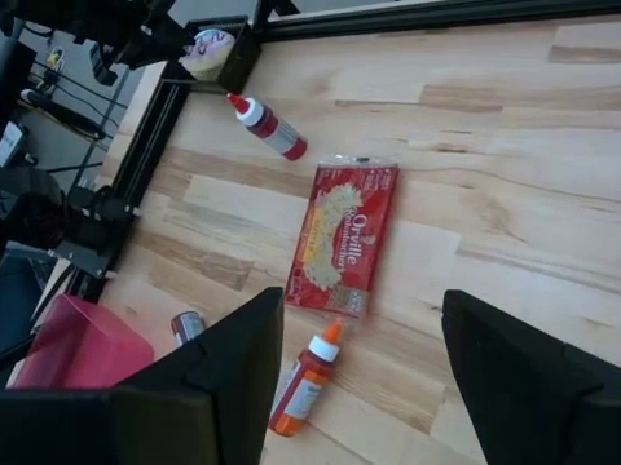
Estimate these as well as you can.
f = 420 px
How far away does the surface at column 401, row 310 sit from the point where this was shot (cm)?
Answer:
39.3
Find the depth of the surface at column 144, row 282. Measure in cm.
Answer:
62.8
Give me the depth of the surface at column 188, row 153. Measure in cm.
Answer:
67.0
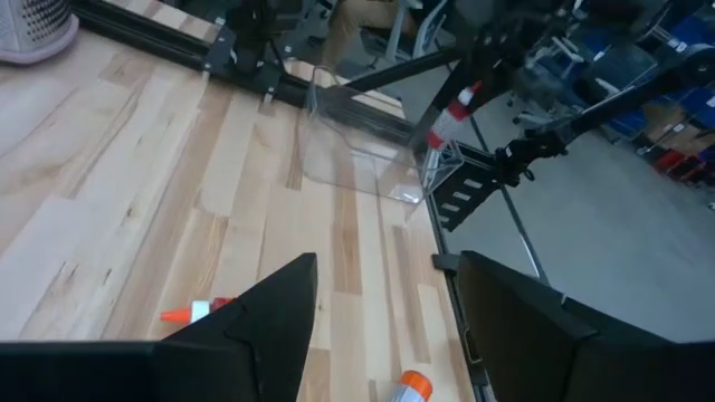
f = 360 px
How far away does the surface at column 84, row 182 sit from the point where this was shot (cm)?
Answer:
39.1
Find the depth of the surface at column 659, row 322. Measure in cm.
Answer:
251.1
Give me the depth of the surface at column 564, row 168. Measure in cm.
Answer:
373.6
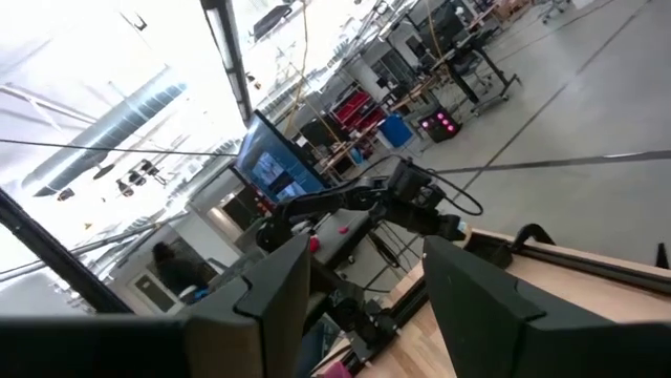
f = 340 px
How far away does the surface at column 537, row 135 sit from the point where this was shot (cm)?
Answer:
345.7
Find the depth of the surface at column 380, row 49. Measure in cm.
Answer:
545.4
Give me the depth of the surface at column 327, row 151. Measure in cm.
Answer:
546.4
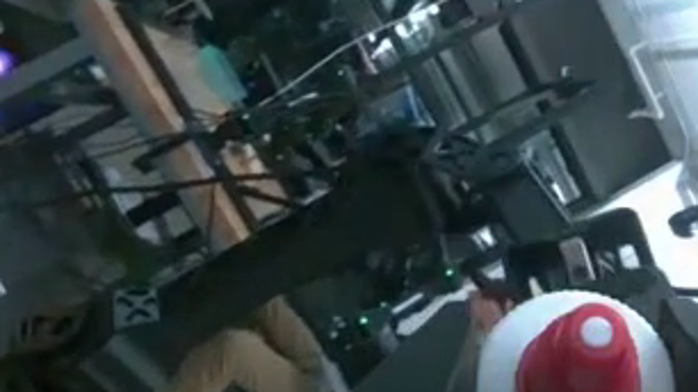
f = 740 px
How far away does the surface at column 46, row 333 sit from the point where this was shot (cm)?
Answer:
57.9
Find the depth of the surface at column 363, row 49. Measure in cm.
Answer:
446.2
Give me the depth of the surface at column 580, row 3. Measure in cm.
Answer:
435.9
